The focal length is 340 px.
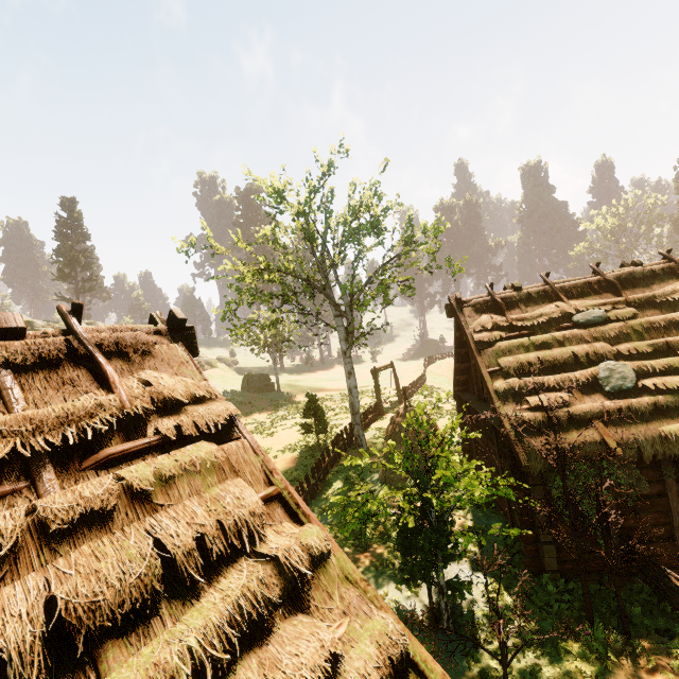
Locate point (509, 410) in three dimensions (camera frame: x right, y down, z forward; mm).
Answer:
(4769, 1976, 9508)

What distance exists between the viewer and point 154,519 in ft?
10.7

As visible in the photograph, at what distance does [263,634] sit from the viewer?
2979 mm

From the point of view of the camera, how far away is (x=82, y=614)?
248cm

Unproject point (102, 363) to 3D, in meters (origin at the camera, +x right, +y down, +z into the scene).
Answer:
(-3.10, 0.31, 4.45)

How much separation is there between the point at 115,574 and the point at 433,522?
725 cm

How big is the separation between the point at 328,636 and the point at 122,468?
8.58 ft

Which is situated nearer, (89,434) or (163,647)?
(163,647)

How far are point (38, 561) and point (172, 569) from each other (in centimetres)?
101

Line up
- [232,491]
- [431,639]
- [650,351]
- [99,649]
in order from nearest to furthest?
[99,649]
[232,491]
[431,639]
[650,351]

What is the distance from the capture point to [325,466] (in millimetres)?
17078

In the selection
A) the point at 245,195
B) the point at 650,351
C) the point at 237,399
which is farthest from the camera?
the point at 245,195

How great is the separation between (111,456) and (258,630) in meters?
2.24

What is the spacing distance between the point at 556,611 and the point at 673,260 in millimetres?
11658

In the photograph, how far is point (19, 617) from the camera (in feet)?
7.65

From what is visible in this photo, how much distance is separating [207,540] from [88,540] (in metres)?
0.98

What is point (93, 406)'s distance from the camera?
388cm

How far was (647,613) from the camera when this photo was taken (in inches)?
293

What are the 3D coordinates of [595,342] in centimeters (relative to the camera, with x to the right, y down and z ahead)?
(779, 8, 1032)

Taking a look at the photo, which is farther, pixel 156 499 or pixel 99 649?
pixel 156 499

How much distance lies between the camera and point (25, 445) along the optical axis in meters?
3.29

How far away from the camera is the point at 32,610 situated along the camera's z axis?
7.82 ft

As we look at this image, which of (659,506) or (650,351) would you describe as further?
(650,351)
